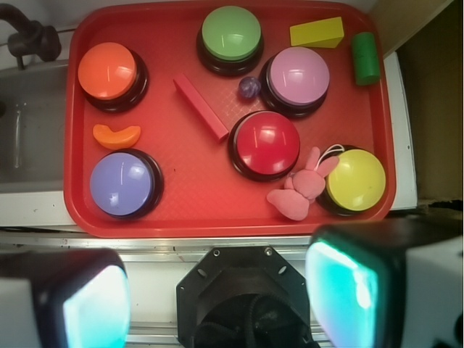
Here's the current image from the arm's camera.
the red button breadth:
0.08 m.
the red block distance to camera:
0.28 m.
